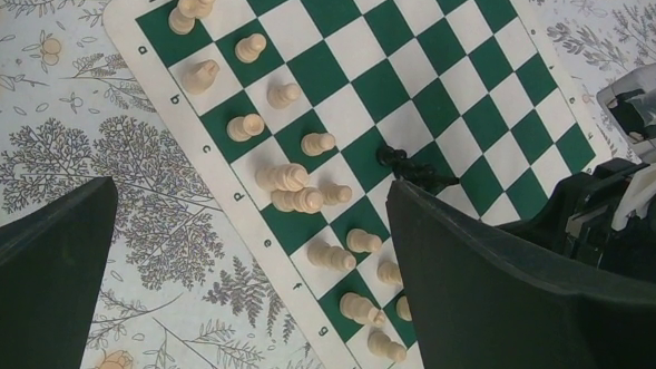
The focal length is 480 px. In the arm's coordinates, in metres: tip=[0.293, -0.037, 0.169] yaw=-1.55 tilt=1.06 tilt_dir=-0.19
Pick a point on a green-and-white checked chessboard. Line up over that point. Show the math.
Green-and-white checked chessboard: at (391, 15)
Going straight down, the gripper lands at: (167, 196)
Error right in the picture ≈ 0.167 m
Error up in the picture ≈ 0.141 m
Picture right, in the arm's axes = (cos(yaw), sin(yaw)) = (cos(-1.55), sin(-1.55)) = (0.021, -1.000)
Picture up, in the arm's axes = (-sin(yaw), cos(yaw)) = (1.000, 0.021)
Move = error right × picture right + error up × picture up = 0.167 × (0.021, -1.000) + 0.141 × (1.000, 0.021) = (0.145, -0.164) m
Goal = tip + move = (0.293, -0.037) + (0.145, -0.164) = (0.438, -0.201) m
Distance to move = √(0.145² + (-0.164)²) = 0.219 m
Lined up to begin with (within 0.02 m)? 0.219 ≥ 0.02, so no
